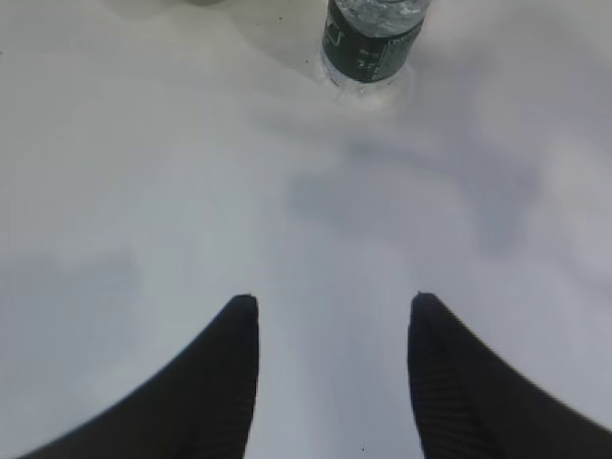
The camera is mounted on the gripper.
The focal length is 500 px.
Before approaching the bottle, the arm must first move 3 cm to the right and 7 cm up.
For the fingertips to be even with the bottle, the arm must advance 19 cm.
